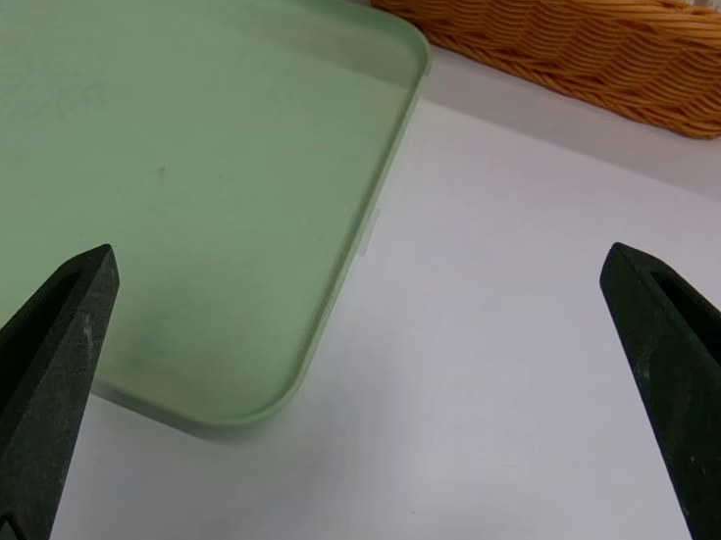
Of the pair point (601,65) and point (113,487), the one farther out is point (601,65).
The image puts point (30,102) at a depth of 32.7 centimetres.
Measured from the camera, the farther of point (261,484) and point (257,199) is point (257,199).
